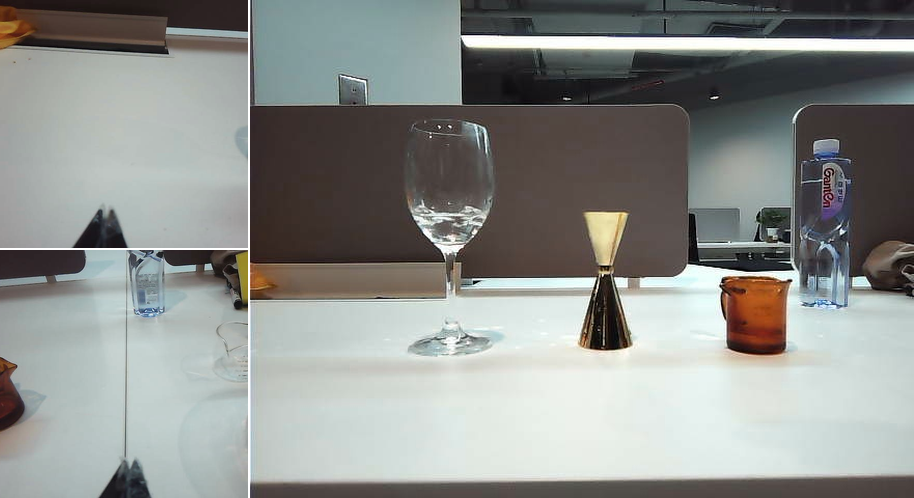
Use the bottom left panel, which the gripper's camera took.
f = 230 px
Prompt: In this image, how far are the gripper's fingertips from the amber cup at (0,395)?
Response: The fingertips are 0.202 m from the amber cup at (0,395).

